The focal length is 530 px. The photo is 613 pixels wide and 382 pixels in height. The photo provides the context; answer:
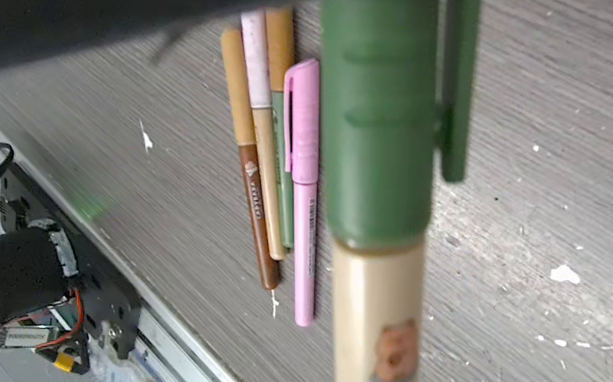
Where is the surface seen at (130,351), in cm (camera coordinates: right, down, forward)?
(-13.8, 12.1, 45.1)

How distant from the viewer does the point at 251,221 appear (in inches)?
12.19

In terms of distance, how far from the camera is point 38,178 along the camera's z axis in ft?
1.66

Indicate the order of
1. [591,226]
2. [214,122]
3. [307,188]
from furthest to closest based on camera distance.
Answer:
[214,122]
[307,188]
[591,226]

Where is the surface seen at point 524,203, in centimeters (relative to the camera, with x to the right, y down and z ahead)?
(9.0, 0.5, 20.6)

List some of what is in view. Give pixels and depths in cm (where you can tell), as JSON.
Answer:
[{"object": "cream barrel", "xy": [380, 365], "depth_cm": 6.4}, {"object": "green cap", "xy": [375, 121]}]

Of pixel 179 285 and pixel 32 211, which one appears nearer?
pixel 179 285

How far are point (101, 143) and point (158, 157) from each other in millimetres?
69

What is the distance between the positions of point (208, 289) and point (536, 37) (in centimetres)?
26.3

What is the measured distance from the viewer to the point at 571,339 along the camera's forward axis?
204 mm

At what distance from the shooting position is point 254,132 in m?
0.29

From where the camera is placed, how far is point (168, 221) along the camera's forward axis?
38.3 centimetres

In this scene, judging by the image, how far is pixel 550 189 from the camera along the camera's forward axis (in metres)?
0.20

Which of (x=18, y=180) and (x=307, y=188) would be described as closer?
(x=307, y=188)

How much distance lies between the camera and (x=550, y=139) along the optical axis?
0.19 metres

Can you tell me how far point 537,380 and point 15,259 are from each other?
392mm

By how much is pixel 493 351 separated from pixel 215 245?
7.53 inches

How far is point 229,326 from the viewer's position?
1.187 feet
